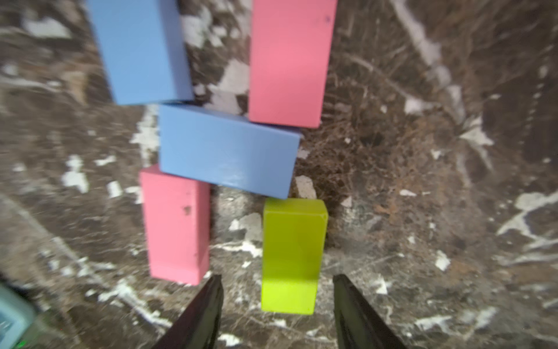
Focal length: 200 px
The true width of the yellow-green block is 30 mm.
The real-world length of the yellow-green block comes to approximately 62 mm.
